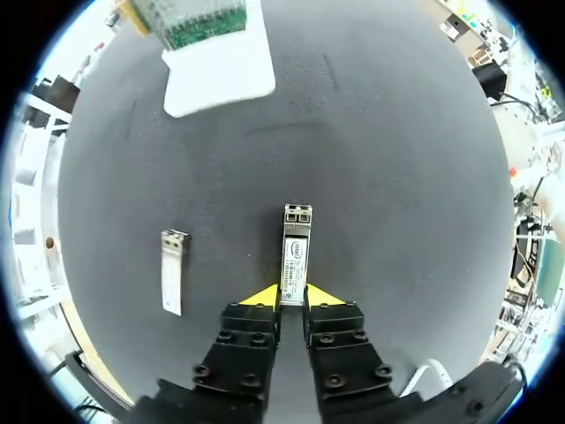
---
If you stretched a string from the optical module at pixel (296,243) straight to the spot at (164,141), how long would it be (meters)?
0.114
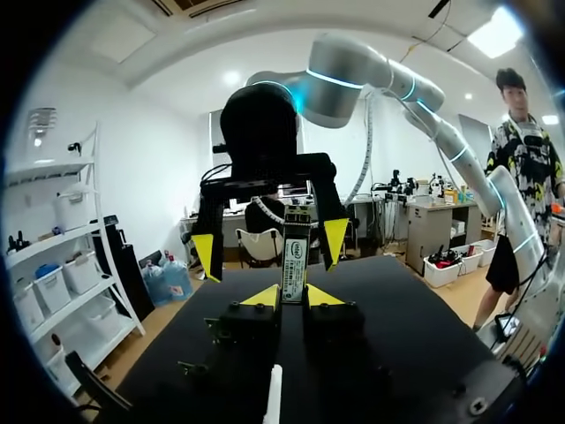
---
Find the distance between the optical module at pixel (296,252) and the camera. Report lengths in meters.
0.102
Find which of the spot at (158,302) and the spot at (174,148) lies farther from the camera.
spot at (174,148)
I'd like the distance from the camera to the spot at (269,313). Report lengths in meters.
0.076
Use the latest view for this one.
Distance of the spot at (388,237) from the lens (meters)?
2.588
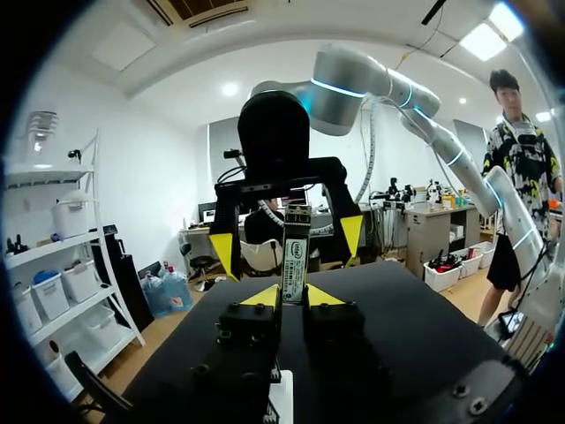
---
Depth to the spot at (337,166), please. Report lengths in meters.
0.179
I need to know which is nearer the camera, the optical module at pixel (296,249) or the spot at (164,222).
optical module at pixel (296,249)
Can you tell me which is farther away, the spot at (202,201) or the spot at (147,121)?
spot at (202,201)
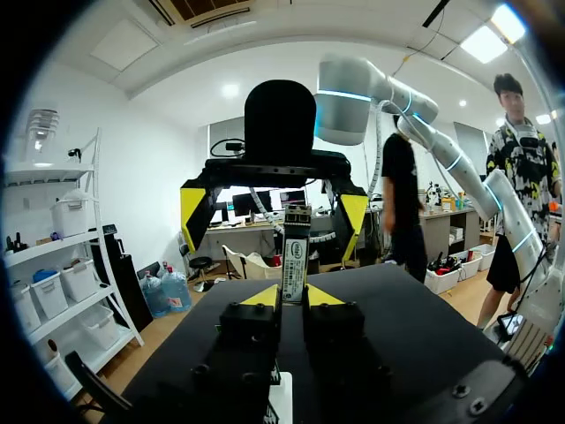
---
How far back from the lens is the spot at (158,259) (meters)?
1.918
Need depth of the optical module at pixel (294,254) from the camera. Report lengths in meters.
0.101
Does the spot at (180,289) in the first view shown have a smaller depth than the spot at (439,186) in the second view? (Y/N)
Y
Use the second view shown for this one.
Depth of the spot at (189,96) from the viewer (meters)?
2.045
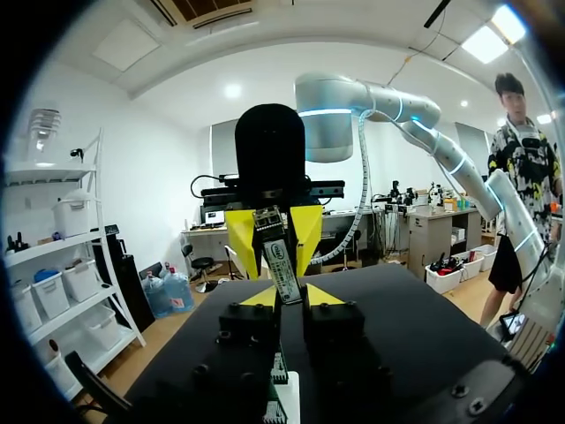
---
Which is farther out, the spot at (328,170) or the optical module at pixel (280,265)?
spot at (328,170)
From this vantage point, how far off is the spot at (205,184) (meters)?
3.058
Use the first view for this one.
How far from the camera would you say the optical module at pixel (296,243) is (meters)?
0.096
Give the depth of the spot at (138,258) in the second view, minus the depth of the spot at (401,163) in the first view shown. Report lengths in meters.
1.450
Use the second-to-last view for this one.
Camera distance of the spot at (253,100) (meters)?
0.144
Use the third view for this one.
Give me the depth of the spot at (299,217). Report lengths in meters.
0.101
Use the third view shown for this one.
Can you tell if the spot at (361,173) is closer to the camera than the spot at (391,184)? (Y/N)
N
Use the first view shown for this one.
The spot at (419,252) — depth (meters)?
0.115
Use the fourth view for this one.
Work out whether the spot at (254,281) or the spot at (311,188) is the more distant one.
spot at (311,188)
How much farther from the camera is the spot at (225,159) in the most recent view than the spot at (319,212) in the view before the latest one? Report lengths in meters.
0.456
